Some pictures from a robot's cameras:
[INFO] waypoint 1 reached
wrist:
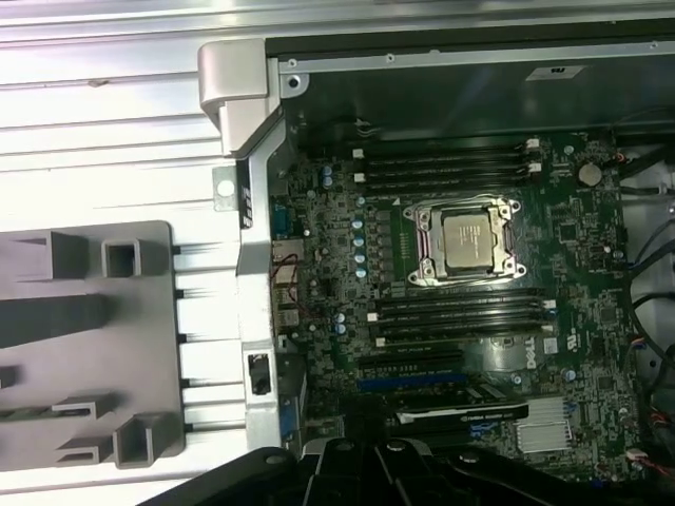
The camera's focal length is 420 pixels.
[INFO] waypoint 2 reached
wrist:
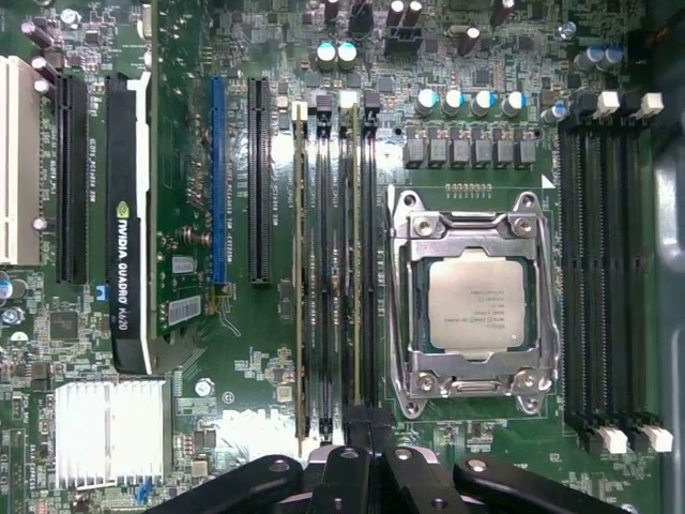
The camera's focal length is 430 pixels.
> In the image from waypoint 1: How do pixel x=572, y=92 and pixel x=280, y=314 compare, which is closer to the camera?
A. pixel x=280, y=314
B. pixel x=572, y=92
B.
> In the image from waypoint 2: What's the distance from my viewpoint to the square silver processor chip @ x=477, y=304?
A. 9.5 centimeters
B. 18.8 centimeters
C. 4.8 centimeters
B.
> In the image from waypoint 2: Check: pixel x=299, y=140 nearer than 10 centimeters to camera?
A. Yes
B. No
B.
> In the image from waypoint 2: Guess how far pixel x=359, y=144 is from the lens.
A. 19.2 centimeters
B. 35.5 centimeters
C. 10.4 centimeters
A.
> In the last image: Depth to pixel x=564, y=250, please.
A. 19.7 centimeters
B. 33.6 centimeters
A.
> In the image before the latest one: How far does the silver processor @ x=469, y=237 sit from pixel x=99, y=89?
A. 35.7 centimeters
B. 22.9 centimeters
A.
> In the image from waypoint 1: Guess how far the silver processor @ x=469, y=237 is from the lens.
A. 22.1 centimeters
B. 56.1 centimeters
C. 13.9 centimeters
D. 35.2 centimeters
D.
